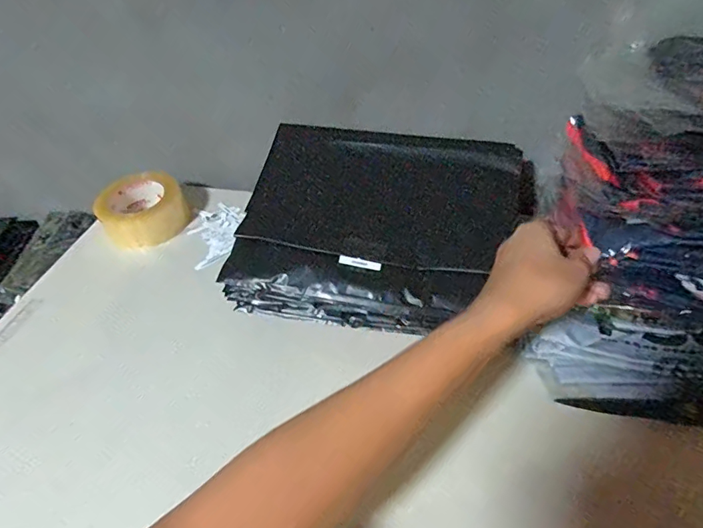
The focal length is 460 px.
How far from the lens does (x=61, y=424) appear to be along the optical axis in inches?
20.43

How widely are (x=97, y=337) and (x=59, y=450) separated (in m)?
0.13

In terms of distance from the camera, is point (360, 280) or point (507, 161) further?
point (507, 161)

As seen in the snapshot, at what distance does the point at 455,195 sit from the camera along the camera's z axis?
1.806ft

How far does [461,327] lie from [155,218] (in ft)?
1.58

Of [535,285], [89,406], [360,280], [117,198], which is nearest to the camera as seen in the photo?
[535,285]

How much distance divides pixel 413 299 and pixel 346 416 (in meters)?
0.20

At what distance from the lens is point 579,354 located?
436 millimetres

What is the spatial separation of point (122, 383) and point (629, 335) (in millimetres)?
566

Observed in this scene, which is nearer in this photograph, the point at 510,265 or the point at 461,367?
the point at 461,367

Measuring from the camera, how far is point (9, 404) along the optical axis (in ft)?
1.65

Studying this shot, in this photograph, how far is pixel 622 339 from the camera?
1.455ft

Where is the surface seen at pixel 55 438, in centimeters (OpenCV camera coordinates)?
(-33.3, 19.6, 51.4)

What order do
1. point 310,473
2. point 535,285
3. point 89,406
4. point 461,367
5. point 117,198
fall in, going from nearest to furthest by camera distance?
point 310,473 → point 461,367 → point 535,285 → point 89,406 → point 117,198

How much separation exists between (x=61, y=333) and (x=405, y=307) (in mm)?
415

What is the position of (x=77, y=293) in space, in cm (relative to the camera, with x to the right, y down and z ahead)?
(-34.6, 3.7, 57.7)

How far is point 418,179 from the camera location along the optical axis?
563mm

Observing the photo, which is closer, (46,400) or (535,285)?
(535,285)

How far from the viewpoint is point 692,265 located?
1.309 feet

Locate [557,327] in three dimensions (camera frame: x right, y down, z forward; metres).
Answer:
(0.198, 0.061, 0.440)

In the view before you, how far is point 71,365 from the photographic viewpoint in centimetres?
53.7

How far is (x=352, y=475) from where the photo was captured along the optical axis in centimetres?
28.2

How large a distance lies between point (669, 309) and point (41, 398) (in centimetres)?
66.2
